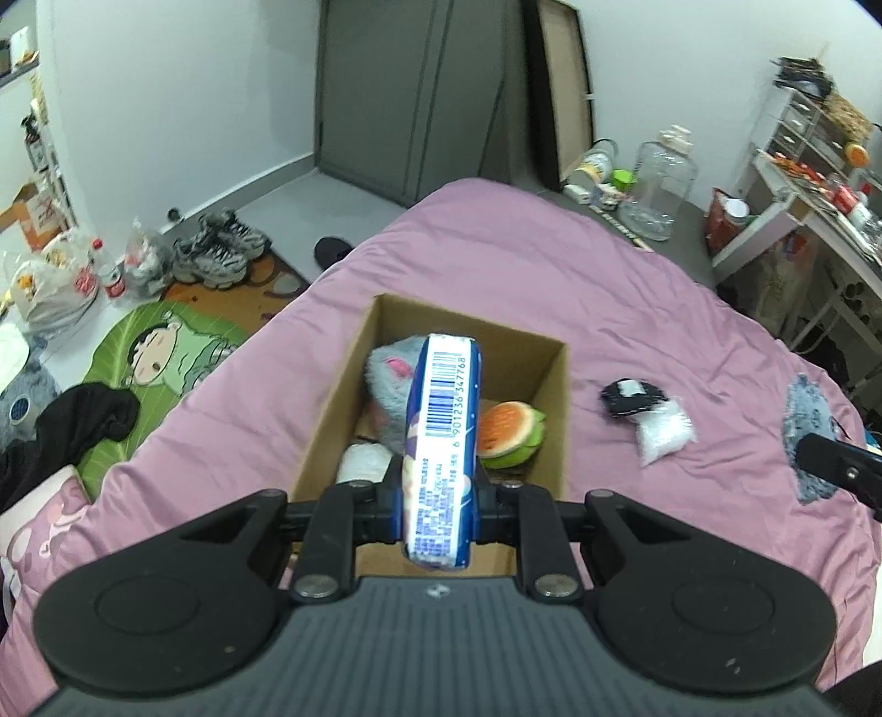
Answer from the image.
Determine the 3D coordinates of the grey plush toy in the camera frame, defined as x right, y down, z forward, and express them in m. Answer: (-0.034, 0.009, 0.294)
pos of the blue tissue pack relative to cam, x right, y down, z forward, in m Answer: (0.002, 0.019, 0.116)
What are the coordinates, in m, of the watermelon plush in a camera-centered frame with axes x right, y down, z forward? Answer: (0.054, 0.049, 0.298)
